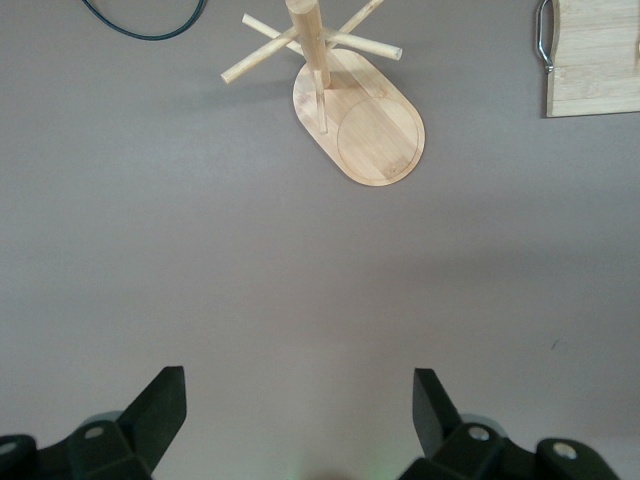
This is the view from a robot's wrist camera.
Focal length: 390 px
**Robot, how far are your fingertips from the post at (x=305, y=24)?**
~279 mm

